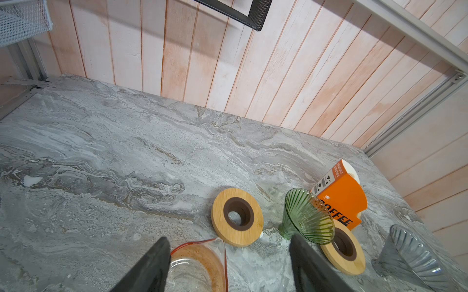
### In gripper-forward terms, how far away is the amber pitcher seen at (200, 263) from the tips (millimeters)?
93 millimeters

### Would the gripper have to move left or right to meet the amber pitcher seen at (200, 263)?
Left

